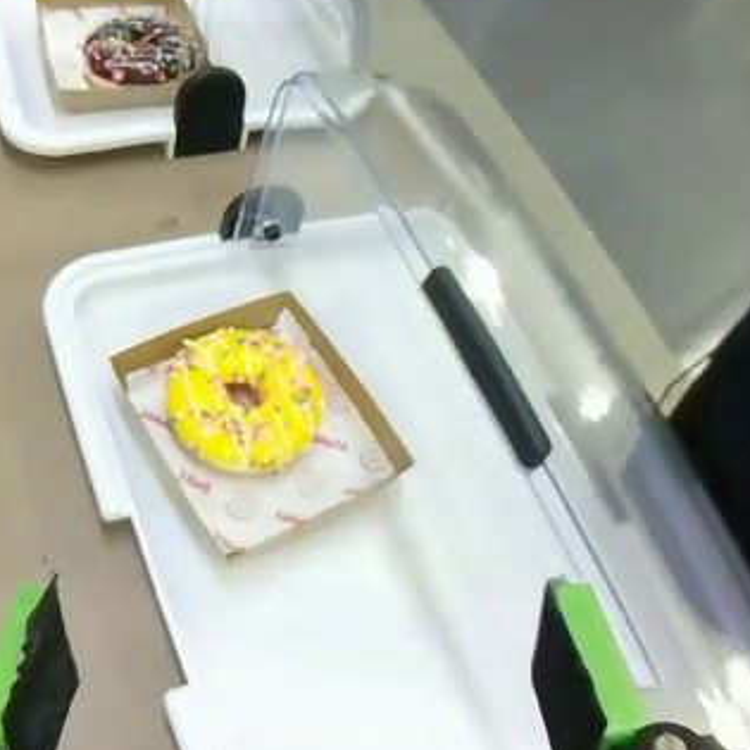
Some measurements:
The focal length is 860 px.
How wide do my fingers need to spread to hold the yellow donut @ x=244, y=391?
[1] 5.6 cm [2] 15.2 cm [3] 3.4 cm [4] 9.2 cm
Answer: [4] 9.2 cm
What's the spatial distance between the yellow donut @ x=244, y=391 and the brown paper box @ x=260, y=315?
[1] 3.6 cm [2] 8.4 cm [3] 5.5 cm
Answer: [3] 5.5 cm
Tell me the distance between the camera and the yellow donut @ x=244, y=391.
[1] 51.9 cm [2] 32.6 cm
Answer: [1] 51.9 cm
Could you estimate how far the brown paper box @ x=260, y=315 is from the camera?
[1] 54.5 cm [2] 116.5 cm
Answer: [1] 54.5 cm
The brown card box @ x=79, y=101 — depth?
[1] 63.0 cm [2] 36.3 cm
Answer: [1] 63.0 cm
